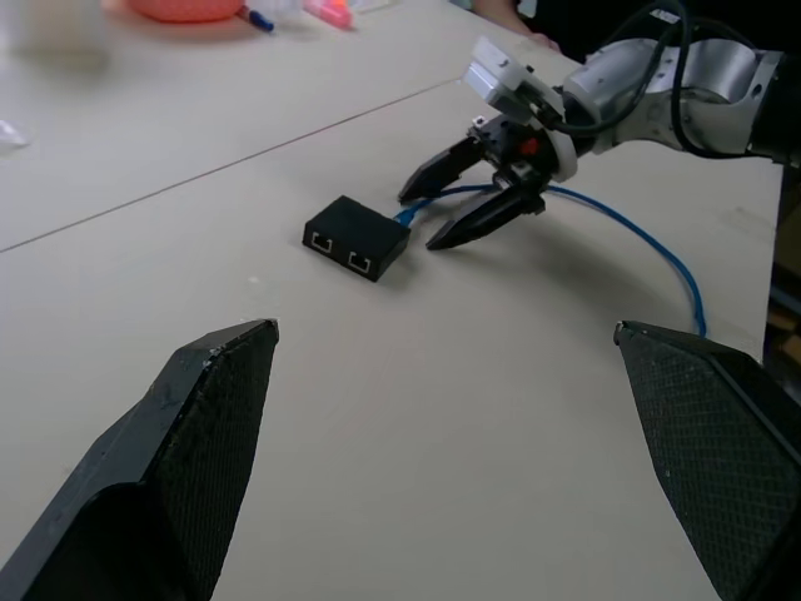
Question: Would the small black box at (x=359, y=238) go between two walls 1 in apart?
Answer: Nope

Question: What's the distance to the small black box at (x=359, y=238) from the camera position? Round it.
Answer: The small black box at (x=359, y=238) lies at roughly 12 in from the camera.

